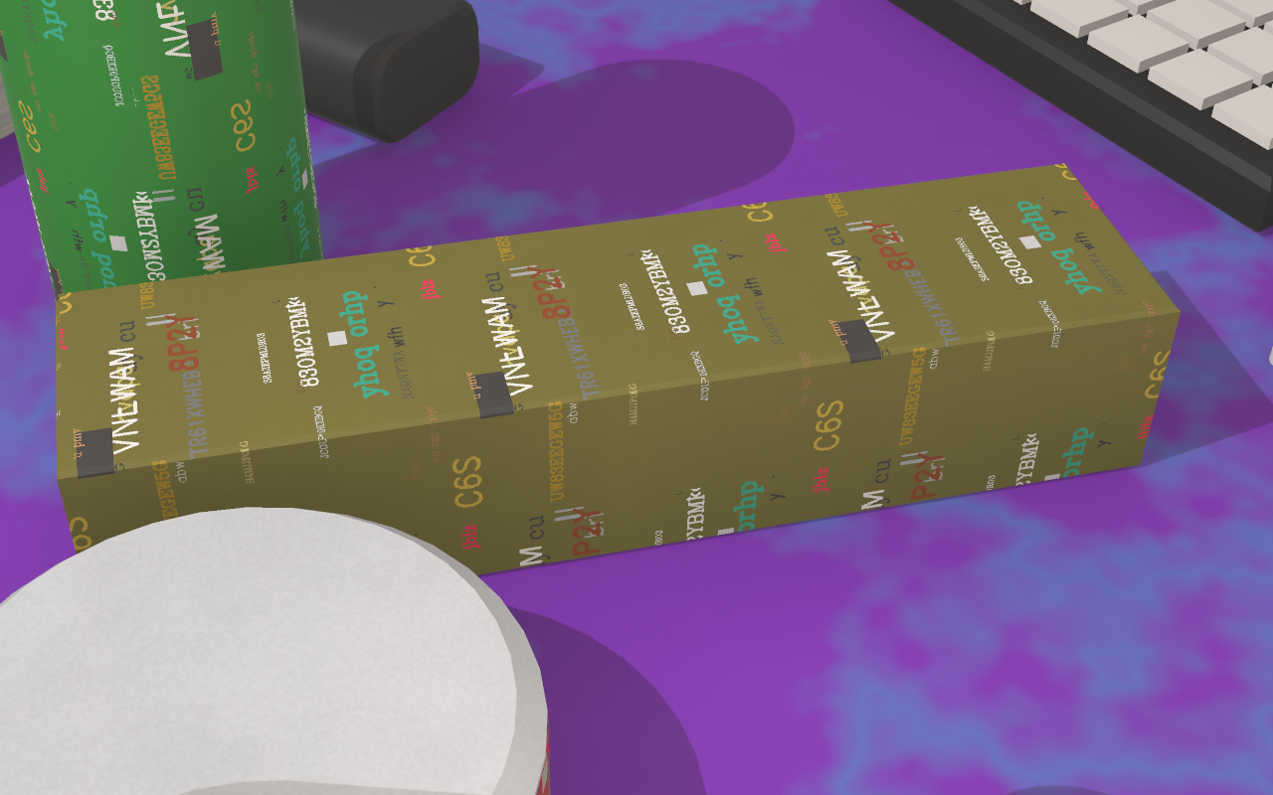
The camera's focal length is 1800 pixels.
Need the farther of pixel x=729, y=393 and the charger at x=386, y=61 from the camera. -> The charger at x=386, y=61.
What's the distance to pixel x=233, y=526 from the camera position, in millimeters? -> 263mm.
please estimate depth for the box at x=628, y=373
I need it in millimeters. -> 289mm.
